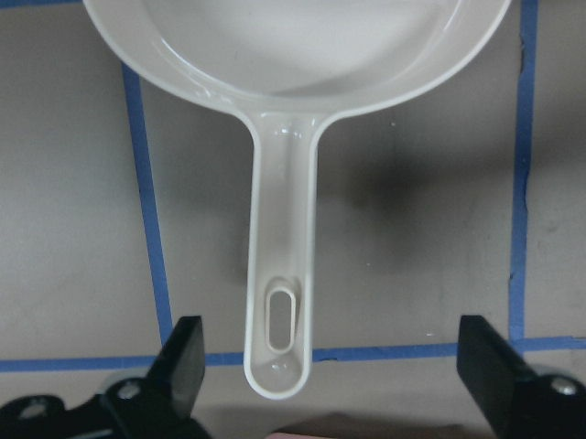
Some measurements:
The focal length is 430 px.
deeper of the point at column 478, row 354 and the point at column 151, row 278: The point at column 151, row 278.
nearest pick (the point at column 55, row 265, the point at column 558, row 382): The point at column 558, row 382.
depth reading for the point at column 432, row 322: 11.3 in.
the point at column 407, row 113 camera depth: 10.3 in.
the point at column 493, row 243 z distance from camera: 10.9 in.
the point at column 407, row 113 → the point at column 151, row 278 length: 7.8 in.
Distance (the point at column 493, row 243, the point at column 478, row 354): 6.5 in.
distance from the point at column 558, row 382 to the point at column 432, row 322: 7.7 in.
